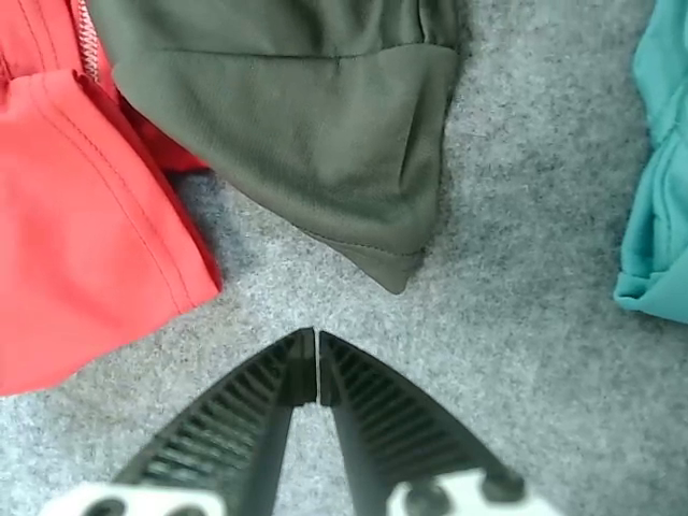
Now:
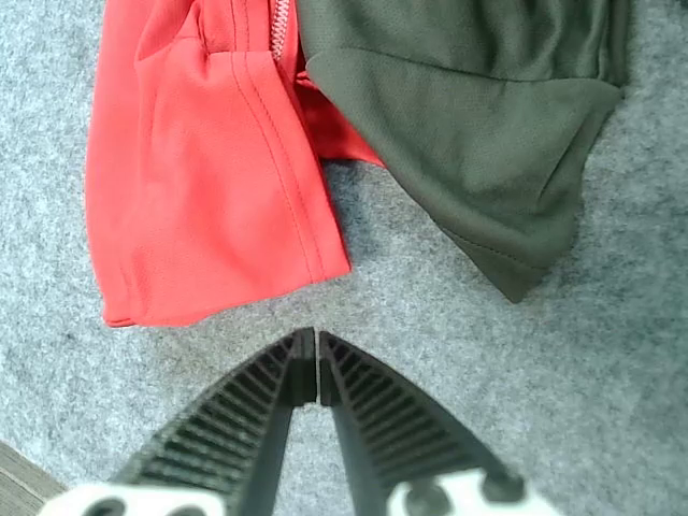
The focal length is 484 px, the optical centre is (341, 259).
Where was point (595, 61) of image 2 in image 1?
[417, 24]
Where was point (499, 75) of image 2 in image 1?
[331, 53]
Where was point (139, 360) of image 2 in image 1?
[31, 424]
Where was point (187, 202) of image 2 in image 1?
[20, 252]
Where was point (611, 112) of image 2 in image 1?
[460, 72]
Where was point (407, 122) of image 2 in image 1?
[238, 122]
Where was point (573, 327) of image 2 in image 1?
[462, 305]
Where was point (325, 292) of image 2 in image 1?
[209, 315]
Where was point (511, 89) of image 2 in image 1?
[346, 67]
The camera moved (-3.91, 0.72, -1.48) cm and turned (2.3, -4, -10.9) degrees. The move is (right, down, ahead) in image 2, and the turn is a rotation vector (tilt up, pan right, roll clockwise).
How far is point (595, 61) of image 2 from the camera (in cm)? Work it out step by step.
Match in image 1: (417, 24)
Lens distortion: small
With the camera's turn undone = (417, 24) rotated by (-2.3, 4, 10.9) degrees = (492, 65)
Parallax in x = 492 − 595 = -103 px
Pixels from centre = 492 − 341 = 151 px
Depth = (focal length × move right − pixels from centre × move ahead) / parallax = (484 × (-3.91) − 151 × (-1.48)) / (-103) = (-1892.44 − (-223.48)) / (-103) = -1668.96 / (-103) = 16.2 cm
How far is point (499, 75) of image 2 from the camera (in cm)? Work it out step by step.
Match in image 1: (331, 53)
Lens distortion: small
With the camera's turn undone = (331, 53) rotated by (-2.3, 4, 10.9) degrees = (401, 80)
Parallax in x = 401 − 499 = -98 px
Pixels from centre = 401 − 341 = 60 px
Depth = (focal length × move right − pixels from centre × move ahead) / parallax = (484 × (-3.91) − 60 × (-1.48)) / (-98) = (-1892.44 − (-88.8)) / (-98) = -1803.64 / (-98) = 18.4 cm
